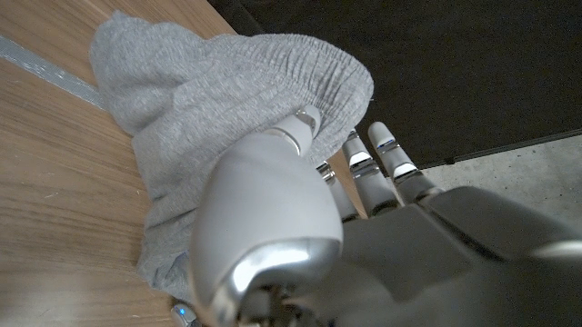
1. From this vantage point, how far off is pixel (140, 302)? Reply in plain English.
I'd estimate 0.209 m.
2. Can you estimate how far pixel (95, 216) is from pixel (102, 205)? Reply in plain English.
Around 0.010 m.
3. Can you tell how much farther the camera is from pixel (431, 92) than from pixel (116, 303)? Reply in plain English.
By about 0.298 m.
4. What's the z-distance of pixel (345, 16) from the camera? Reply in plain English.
0.365 m or so.
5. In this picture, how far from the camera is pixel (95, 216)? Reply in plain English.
It's about 0.192 m away.
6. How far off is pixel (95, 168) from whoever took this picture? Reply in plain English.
Roughly 0.196 m.
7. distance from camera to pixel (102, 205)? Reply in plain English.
Maybe 0.196 m.
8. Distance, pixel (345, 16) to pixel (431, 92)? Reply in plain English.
Around 0.288 m.
